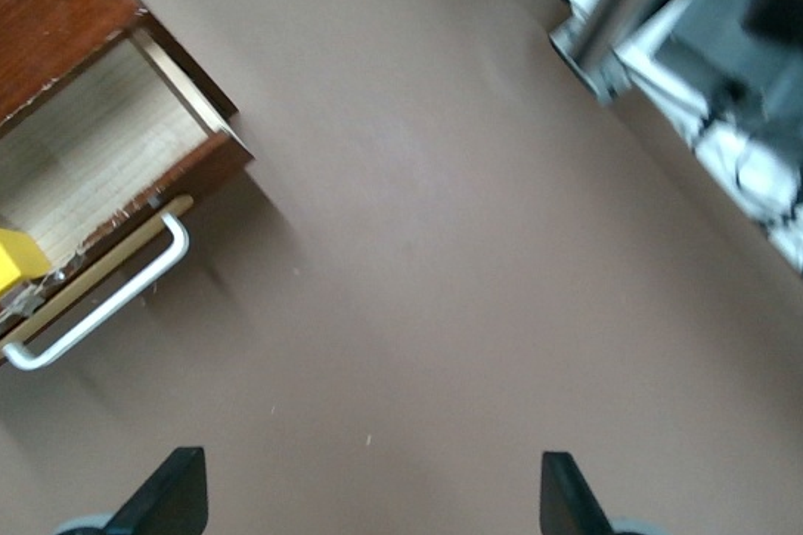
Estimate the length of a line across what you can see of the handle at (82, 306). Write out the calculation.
Real size ~ 17.5 cm
Opposite edges: (12, 363), (182, 225)
Size in pixels = sqrt((182 - 12)**2 + (363 - 225)**2) = 219 px
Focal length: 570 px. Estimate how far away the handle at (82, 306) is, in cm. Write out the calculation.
Depth = focal length * real size / size in pixels = 570 * 17.5 / 219 = 45.5 cm
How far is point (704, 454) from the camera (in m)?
0.585
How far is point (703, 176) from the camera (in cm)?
60.9
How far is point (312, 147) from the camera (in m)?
0.615
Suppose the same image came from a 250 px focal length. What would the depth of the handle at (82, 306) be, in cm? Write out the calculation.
Depth = focal length * real size / size in pixels = 250 * 17.5 / 219 = 20.0 cm
